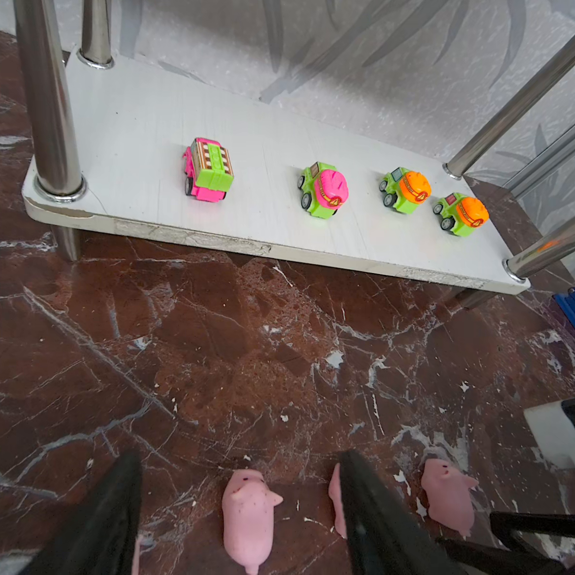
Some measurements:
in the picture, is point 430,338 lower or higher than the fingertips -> Higher
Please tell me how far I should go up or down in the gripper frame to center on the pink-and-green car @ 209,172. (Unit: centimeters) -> Up 5.3 centimetres
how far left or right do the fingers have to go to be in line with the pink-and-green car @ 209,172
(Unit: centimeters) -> Left 2.1 centimetres
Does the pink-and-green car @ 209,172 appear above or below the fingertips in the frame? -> Above
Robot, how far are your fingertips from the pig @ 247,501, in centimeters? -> About 12.0 centimetres
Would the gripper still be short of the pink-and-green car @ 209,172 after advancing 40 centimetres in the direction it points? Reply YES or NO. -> NO
